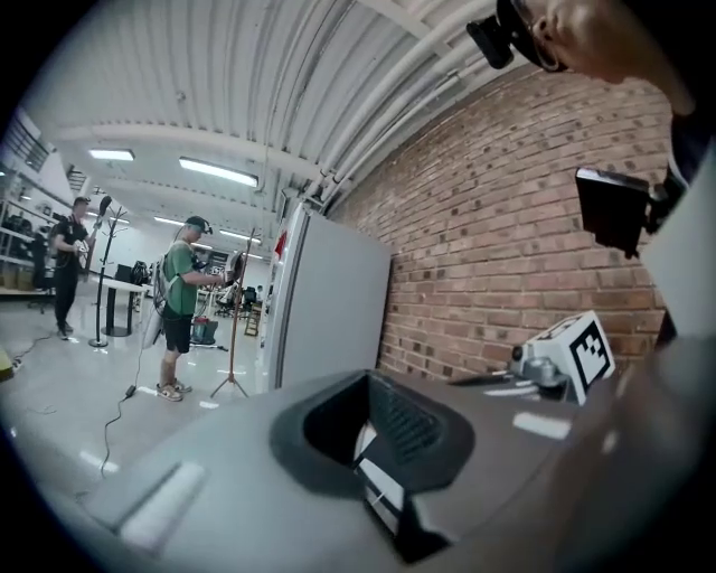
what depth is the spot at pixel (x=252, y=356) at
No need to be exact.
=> 225 cm.
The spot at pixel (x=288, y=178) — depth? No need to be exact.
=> 213 cm.
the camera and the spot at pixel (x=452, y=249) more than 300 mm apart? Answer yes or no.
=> Yes.
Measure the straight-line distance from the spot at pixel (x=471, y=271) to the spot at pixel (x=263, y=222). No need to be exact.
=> 412 cm.
